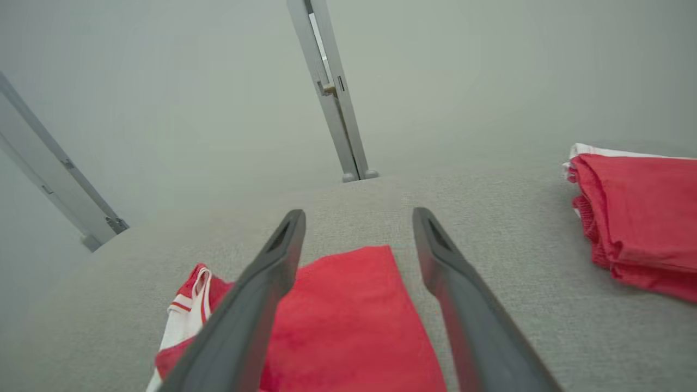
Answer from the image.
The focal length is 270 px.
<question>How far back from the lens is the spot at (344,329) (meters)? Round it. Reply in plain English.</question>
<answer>Seen from the camera, the spot at (344,329) lies at a depth of 0.20 m.</answer>
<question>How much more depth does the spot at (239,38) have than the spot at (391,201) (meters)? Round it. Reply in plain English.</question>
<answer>From the camera, the spot at (239,38) is more distant than the spot at (391,201) by 0.26 m.</answer>
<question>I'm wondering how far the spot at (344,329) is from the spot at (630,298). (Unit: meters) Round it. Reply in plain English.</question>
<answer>The spot at (630,298) and the spot at (344,329) are 0.22 m apart.</answer>
